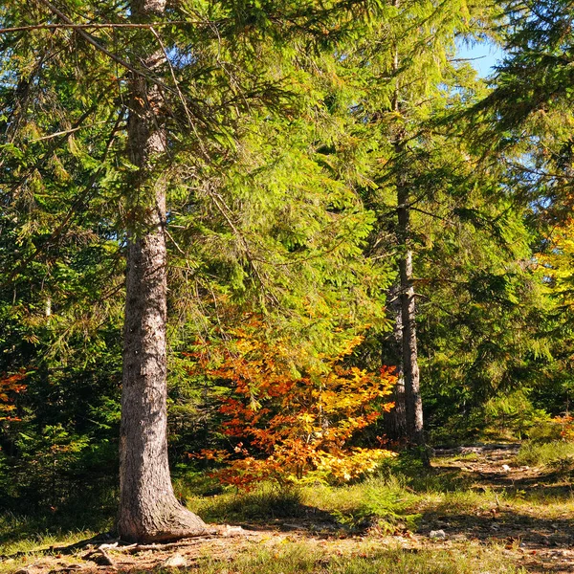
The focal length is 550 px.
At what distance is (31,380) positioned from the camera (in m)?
14.9

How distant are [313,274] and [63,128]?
4.45m

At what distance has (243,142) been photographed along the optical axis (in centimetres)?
655

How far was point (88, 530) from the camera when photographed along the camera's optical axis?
1081 centimetres

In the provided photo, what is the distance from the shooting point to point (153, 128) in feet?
22.3

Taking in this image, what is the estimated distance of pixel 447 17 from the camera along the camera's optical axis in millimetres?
9789

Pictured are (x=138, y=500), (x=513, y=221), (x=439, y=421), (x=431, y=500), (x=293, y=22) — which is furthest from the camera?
(x=439, y=421)

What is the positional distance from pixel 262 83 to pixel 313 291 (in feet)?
9.38

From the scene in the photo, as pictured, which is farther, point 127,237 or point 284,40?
point 127,237

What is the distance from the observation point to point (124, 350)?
23.9 ft

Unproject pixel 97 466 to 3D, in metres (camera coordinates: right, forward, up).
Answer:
(-4.84, 13.97, -4.57)

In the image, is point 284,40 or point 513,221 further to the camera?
point 513,221

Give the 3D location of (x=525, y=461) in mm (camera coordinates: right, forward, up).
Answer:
(5801, 13312, -4243)

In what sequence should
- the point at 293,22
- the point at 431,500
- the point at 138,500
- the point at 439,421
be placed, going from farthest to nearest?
the point at 439,421
the point at 431,500
the point at 138,500
the point at 293,22

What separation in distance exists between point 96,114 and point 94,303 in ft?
10.6

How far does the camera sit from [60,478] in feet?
45.4

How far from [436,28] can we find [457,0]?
2046 millimetres

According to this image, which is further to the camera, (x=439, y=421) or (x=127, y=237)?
(x=439, y=421)

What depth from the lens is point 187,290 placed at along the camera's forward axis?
7.70 meters

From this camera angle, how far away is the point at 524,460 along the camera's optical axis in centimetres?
1335

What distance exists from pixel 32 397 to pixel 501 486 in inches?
472

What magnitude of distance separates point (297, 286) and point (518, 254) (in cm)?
747

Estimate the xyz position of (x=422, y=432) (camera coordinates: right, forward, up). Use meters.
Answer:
(3.23, 13.05, -3.48)
